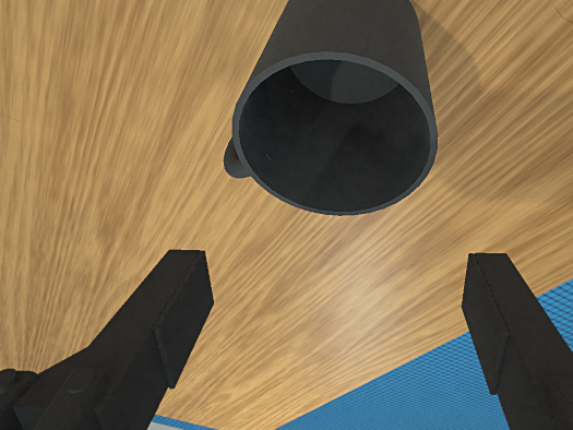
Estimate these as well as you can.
fingertip distance (the mug @ (338, 107)): 16.9 cm
fingertip move to the point at (294, 144) (L/R, U/D, F/B): Left by 3.0 cm, then up by 0.1 cm, then forward by 11.5 cm
end effector lateral offset to the point at (191, 131): Left by 12.2 cm
the point at (224, 214) left-right relation to gripper: Left
